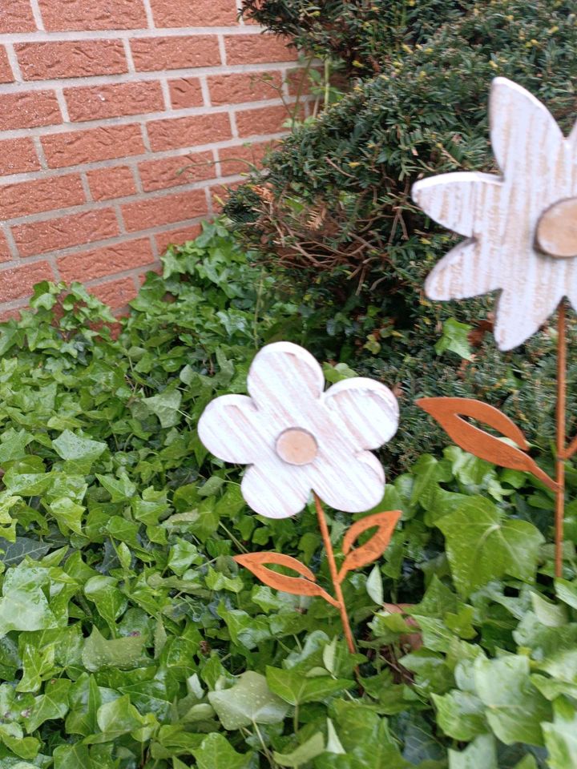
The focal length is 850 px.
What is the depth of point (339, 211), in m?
1.106
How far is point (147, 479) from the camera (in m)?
1.142
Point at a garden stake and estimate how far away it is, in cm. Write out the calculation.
Location: (306, 460)
Endpoints: (277, 342), (354, 652)
Size in the image = √((354 − 277)² + (652 − 342)²) = 319 px
Real size ≈ 28.3 cm
Distance = focal length × real size ÷ size in the image = 850 × 28.3 ÷ 319 = 75.4 cm
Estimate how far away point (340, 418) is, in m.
0.742
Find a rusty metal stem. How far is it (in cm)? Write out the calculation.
Location: (559, 436)
Endpoints: (557, 577), (562, 301)
Size in the image = √((562 − 557)² + (577 − 301)²) = 276 px
Real size ≈ 25.3 cm
Distance = focal length × real size ÷ size in the image = 850 × 25.3 ÷ 276 = 77.9 cm
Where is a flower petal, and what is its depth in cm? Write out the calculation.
Location: (522, 132)
Endpoints: (501, 78), (539, 177)
Size in the image = √((539 − 501)² + (177 − 78)²) = 106 px
Real size ≈ 8.5 cm
Distance = focal length × real size ÷ size in the image = 850 × 8.5 ÷ 106 = 68.2 cm
